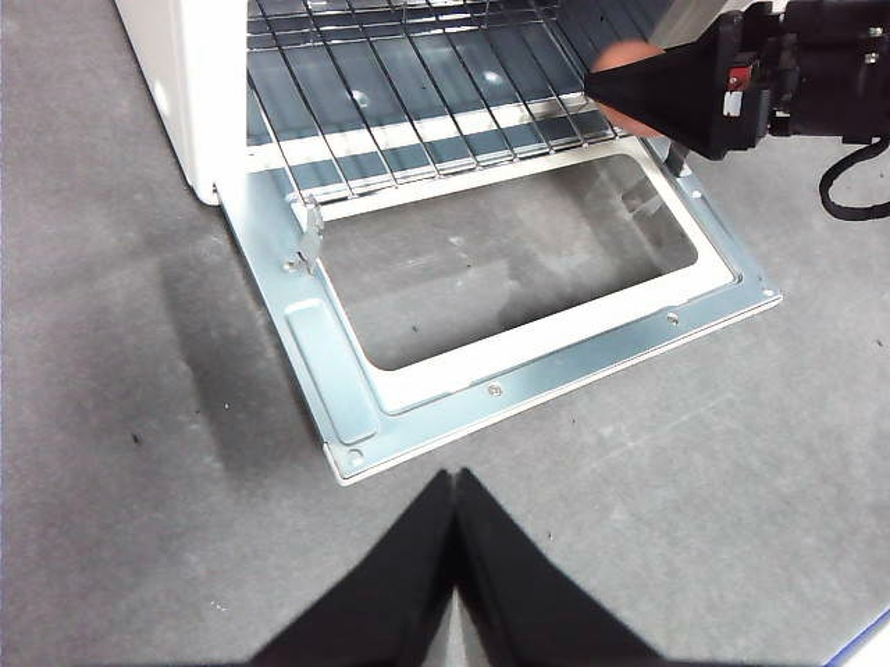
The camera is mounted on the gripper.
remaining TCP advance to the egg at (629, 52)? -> 29.6 centimetres
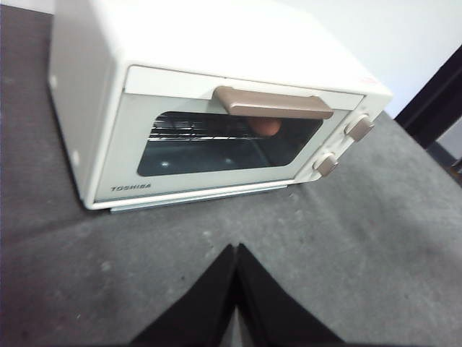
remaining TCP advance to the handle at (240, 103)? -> 16.7 centimetres
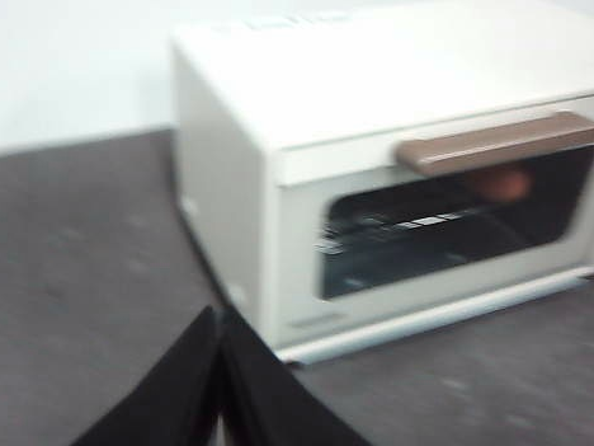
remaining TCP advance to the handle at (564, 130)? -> 23.4 centimetres
